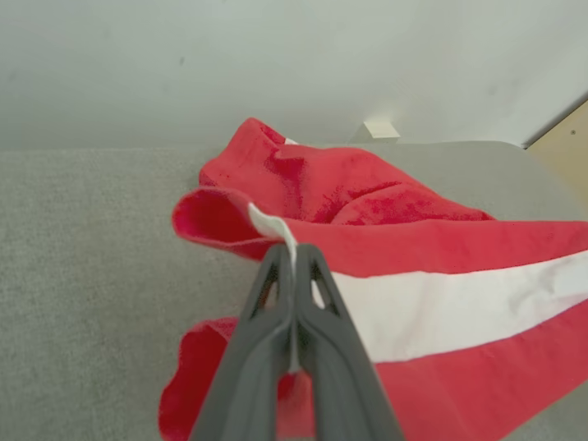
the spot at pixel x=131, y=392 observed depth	7 in
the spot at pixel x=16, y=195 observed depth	8 in
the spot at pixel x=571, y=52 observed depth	31 in
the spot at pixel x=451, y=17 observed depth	22 in
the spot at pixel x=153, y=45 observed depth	16 in
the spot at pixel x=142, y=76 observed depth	17 in
